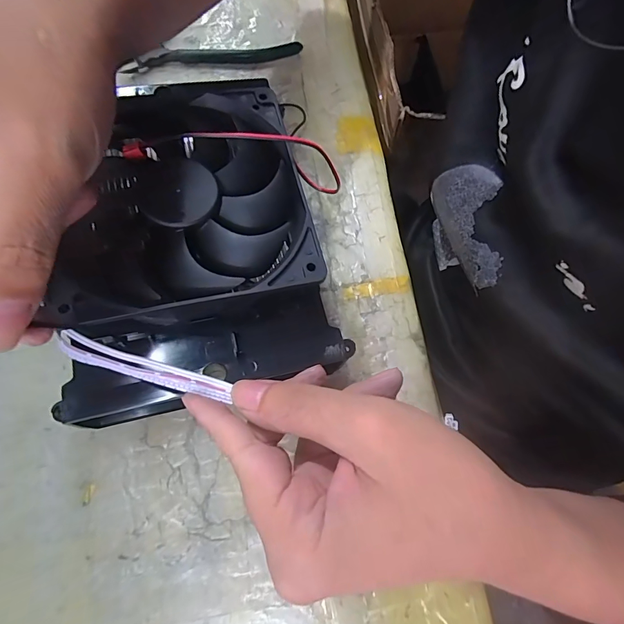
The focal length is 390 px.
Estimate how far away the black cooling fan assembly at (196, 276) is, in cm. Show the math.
Edge pixels: (157, 88), (232, 383)
True span ≈ 15.3 cm
Span in the image = sqrt((232 - 157)^2 + (383 - 88)^2) = 304 px
Distance from the camera = focal length * true span / span in the image = 390 * 15.3 / 304 = 19.6 cm
